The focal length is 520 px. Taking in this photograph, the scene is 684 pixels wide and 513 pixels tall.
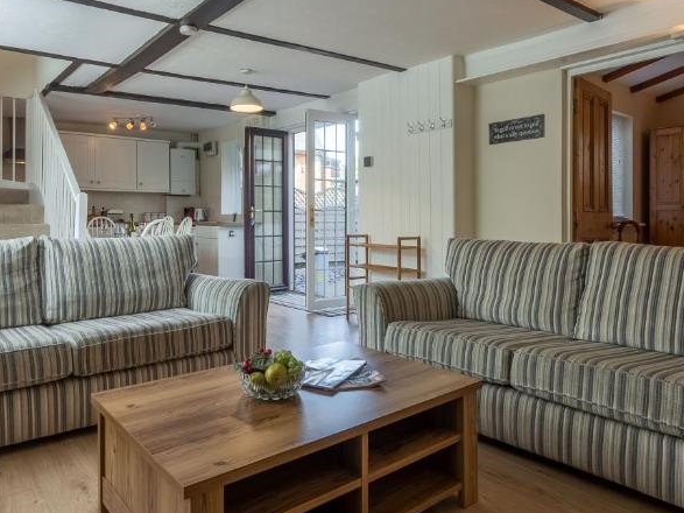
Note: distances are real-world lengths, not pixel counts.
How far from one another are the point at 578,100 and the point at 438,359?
2.74 meters

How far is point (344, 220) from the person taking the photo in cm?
599

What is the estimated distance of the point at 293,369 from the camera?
1644 millimetres

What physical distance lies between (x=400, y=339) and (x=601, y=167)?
9.52 ft

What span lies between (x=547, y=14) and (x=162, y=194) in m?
5.79

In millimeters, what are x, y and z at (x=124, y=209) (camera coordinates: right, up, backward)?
(-3240, 701, -7307)

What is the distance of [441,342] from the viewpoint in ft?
8.17

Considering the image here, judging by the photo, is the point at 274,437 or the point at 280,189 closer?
the point at 274,437

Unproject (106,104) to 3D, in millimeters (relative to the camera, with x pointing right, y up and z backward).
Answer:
(-2844, 1830, -5877)

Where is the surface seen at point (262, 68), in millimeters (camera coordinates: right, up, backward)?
(-740, 1722, -4593)

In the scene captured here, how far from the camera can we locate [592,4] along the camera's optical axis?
3494 millimetres

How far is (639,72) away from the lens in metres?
5.53

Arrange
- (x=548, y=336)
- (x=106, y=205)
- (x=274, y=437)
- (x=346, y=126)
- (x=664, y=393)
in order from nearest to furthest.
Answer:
(x=274, y=437)
(x=664, y=393)
(x=548, y=336)
(x=346, y=126)
(x=106, y=205)

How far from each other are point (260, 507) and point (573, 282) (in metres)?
1.88

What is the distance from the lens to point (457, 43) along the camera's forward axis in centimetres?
410

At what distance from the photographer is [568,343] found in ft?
7.75

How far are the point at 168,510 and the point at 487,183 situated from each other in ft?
12.8

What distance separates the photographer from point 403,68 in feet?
15.5

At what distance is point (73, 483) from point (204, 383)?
70 cm

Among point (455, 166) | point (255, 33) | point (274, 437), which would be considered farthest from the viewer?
point (455, 166)

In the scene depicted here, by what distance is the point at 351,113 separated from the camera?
19.0ft

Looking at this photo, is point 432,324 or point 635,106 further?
point 635,106

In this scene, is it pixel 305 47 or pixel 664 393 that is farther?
pixel 305 47
